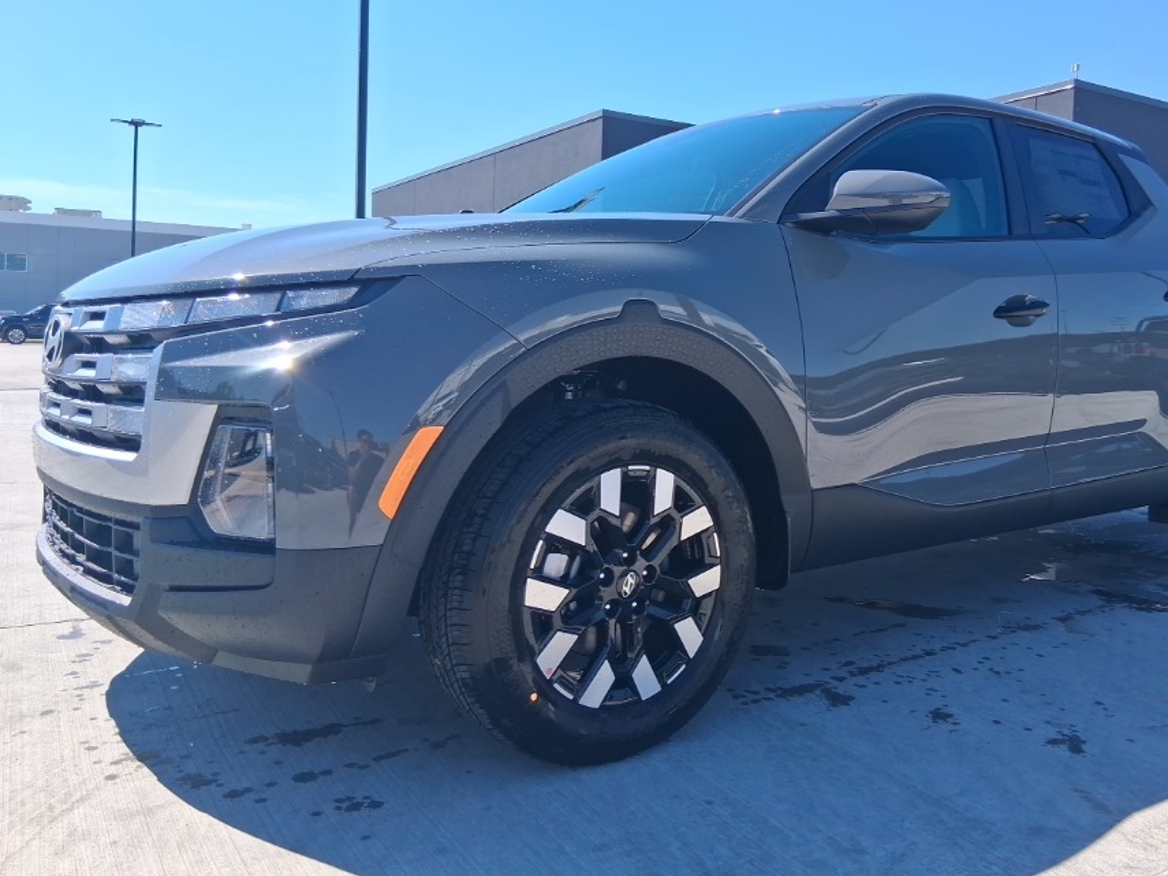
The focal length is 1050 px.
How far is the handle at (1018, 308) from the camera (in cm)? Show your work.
Endpoints: (993, 311), (1049, 311)
Physical size ~ 15.6 cm
Size in the image = 1049 - 993 = 56 px
Distance = focal length * physical size / size in the image = 1050 * 15.6 / 56 = 292.5 cm
